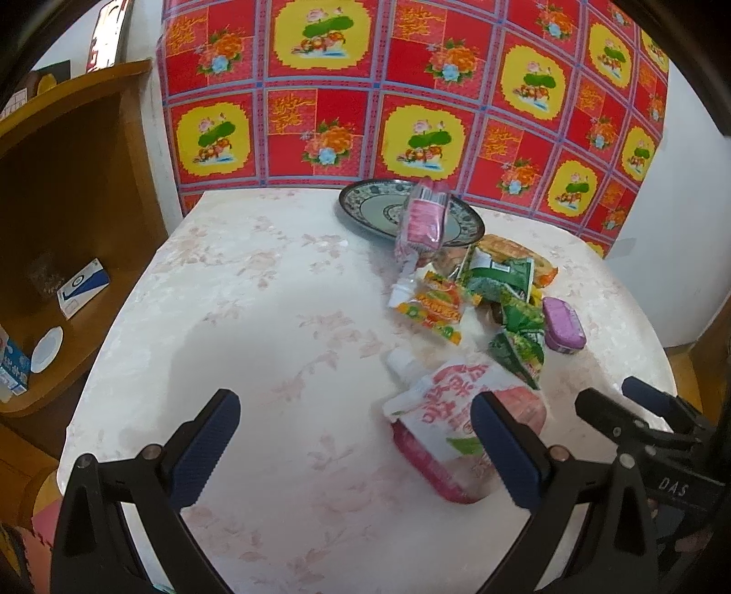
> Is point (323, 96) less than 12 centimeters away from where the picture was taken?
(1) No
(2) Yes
(1) No
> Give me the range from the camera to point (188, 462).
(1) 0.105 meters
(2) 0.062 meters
(2) 0.062 meters
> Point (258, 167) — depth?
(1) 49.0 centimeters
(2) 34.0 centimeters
(2) 34.0 centimeters
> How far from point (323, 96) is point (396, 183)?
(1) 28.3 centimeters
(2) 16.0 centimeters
(2) 16.0 centimeters
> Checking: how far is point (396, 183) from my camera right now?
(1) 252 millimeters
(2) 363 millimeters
(2) 363 millimeters
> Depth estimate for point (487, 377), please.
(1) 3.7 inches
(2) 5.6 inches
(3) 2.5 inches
(2) 5.6 inches
